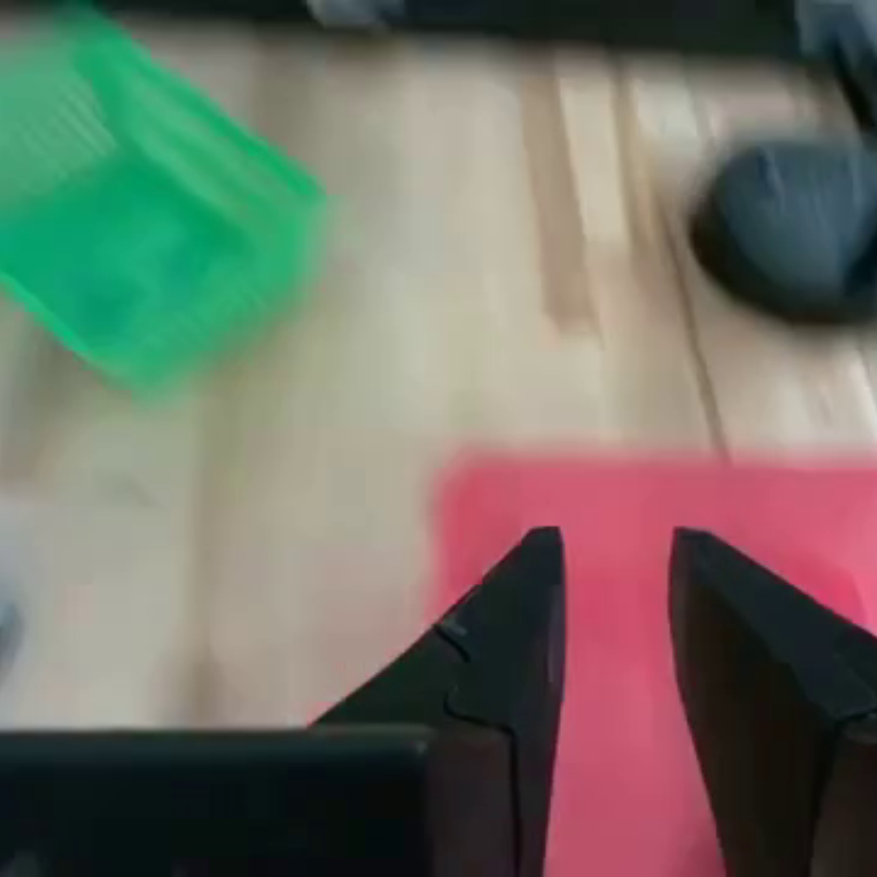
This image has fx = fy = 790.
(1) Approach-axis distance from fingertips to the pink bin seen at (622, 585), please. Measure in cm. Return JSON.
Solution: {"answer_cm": 18}
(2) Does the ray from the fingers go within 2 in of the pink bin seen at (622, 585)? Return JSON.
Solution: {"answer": false}
